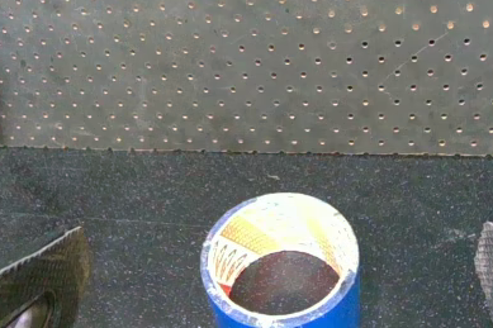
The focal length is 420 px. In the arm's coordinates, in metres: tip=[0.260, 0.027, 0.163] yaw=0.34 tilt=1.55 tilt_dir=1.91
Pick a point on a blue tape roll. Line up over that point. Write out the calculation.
Blue tape roll: at (280, 261)
Spot straight below the gripper: below the image
Offset right in the image ≈ -0.019 m
Offset up in the image ≈ 0.122 m
Image right, in the arm's axes = (cos(yaw), sin(yaw)) = (cos(0.34), sin(0.34)) = (0.943, 0.333)
Image up, in the arm's axes = (-sin(yaw), cos(yaw)) = (-0.333, 0.943)
Move = offset right · image right + offset up · image up = -0.019 · (0.943, 0.333) + 0.122 · (-0.333, 0.943) = (-0.059, 0.109) m
Goal = tip + move = (0.260, 0.027) + (-0.059, 0.109) = (0.201, 0.136) m
Distance to move = √((-0.059)² + 0.109²) = 0.124 m
Lined up already (within 0.02 m)? 0.124 ≥ 0.02, so no
